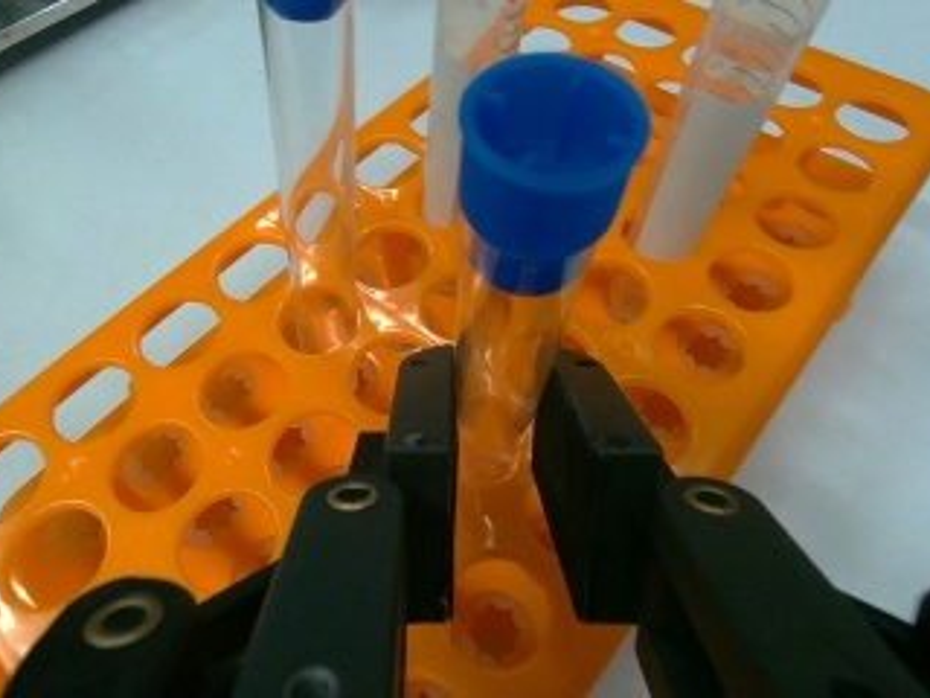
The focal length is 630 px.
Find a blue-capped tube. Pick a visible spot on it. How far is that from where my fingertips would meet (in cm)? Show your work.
Where the fingertips would meet: pixel (482, 397), depth: about 11.2 cm
Blue-capped tube: pixel (324, 149), depth: about 10.7 cm
Ahead = object depth - fingertip depth = 10.7 - 11.2 = -0.5 cm
Right of the fingertips: about -2.7 cm
Down from the fingertips: about -4.2 cm
Total distance = sqrt(ahead^2 + right^2 + down^2) = sqrt((-0.5)^2 + (-2.7)^2 + (-4.2)^2) = 5.0 cm
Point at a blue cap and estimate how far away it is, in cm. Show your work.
Position in the image: (553, 120)
Edge pixels: (555, 53), (555, 289)
Size in pixels = 289 - 53 = 236 px
Physical size: about 2.1 cm
Depth = focal length * physical size / size in pixels = 630 * 2.1 / 236 = 5.6 cm
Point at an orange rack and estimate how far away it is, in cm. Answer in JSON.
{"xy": [135, 472], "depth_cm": 12.4}
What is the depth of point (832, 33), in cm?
25.8
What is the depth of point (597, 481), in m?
0.071
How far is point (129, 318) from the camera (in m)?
0.141
